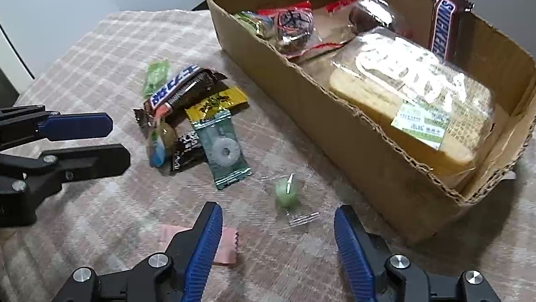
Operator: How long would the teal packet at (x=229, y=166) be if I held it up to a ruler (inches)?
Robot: 1.8
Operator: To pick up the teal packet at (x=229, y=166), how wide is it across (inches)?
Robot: 0.9
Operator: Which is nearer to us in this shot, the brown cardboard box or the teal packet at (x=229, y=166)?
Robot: brown cardboard box
